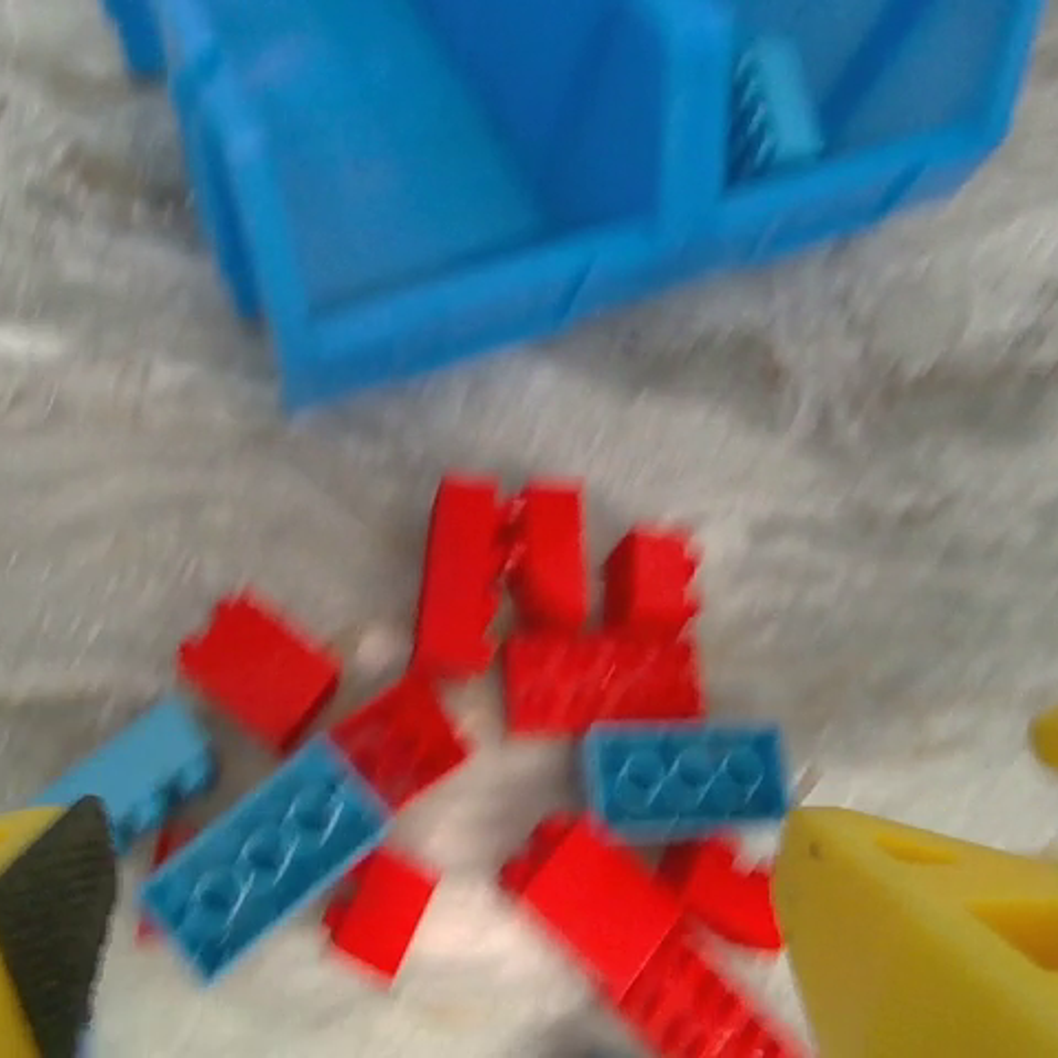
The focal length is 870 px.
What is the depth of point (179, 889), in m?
0.229
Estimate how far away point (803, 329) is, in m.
0.366
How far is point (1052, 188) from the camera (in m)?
0.413
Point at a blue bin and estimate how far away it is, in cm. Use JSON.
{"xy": [437, 181], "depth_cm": 37.0}
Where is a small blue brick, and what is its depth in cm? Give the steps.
Location: (309, 825)
Edges: (173, 937), (361, 781)
Size in pixels = √((361 − 173)² + (937 − 781)²) = 244 px
Actual size ≈ 6.4 cm
Distance from the camera = focal length × actual size ÷ size in pixels = 870 × 6.4 ÷ 244 = 22.8 cm
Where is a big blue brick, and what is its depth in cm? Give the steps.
Location: (157, 761)
Edges: (104, 746), (162, 821)
Size in pixels = √((162 − 104)² + (821 − 746)²) = 95 px
Actual size ≈ 2.7 cm
Distance from the camera = focal length × actual size ÷ size in pixels = 870 × 2.7 ÷ 95 = 24.7 cm
